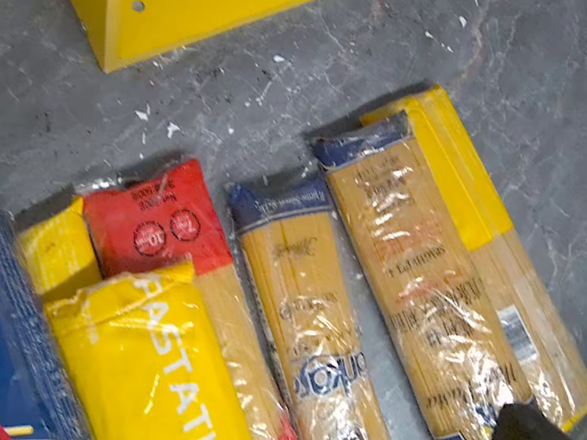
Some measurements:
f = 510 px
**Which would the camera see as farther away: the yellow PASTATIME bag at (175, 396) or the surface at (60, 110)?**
the surface at (60, 110)

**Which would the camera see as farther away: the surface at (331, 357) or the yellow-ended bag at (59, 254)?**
the surface at (331, 357)

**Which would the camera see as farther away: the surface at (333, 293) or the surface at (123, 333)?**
the surface at (333, 293)

